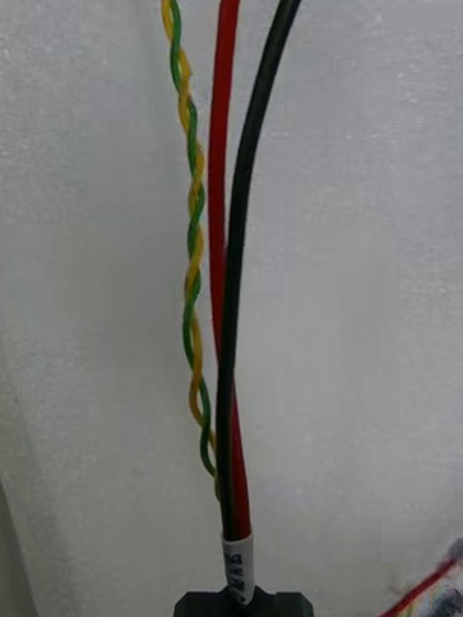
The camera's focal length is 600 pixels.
Tell me whether the spot at (204, 391) is closer to the camera than the spot at (140, 67). True or false?
false
Tell me whether the spot at (263, 379) is closer to the camera than the spot at (73, 556). True or false?
true
Compute the depth of the spot at (261, 272) in camera coordinates. [mm]
approx. 119 mm
Depth of the spot at (378, 18) from the viewer, in mm?
approx. 100 mm
From this vantage point, how far off is the spot at (292, 56), in mm?
approx. 103 mm
what is distance between the spot at (140, 67) and the spot at (261, 272)
[mm]
approx. 43 mm
Could you work out the distance between the spot at (204, 391) and the spot at (292, 56), in mm?
approx. 69 mm
How distant is the spot at (263, 379) from the spot at (73, 556), in mm?
approx. 70 mm
